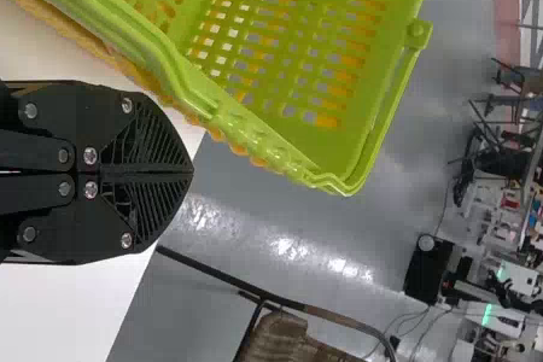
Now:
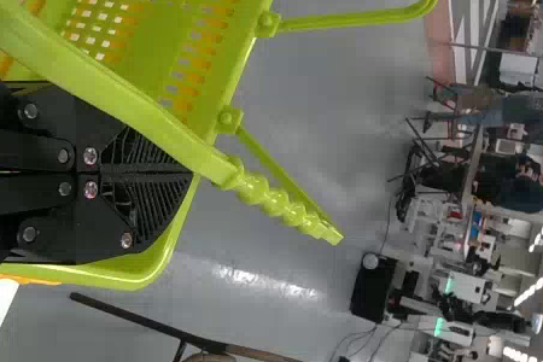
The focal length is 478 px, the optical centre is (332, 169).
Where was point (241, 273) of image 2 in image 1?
[307, 243]
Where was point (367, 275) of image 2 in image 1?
[422, 257]
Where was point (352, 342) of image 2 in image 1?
[404, 322]
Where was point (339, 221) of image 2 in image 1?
[398, 200]
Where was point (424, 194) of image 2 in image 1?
[482, 180]
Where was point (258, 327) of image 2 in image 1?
[318, 298]
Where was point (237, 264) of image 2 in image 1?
[303, 234]
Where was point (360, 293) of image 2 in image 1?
[415, 274]
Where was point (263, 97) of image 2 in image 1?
hidden
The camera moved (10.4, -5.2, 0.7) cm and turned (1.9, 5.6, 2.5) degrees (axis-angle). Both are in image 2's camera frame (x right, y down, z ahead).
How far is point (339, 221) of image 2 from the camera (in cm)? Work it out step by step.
Match in image 1: (398, 200)
Lens distortion: small
Corrected for the turn = (398, 200) rotated by (-1.9, -5.6, -2.5) degrees = (353, 214)
Parallax in x = 353 − 339 = 14 px
Pixels from centre = 353 − 332 = 21 px
Depth = (focal length × move right − pixels from centre × move ahead) / parallax = (478 × 10.4 − 21 × 0.7) / 14 = (4971.2 − 14.7) / 14 = 4956.5 / 14 = 354.0 cm
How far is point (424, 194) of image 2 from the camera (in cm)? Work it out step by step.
Match in image 1: (482, 180)
Lens distortion: small
Corrected for the turn = (482, 180) rotated by (-1.9, -5.6, -2.5) degrees = (433, 190)
Parallax in x = 433 − 424 = 9 px, too small to triangulate
Depth by eye ≈ 620.1 cm
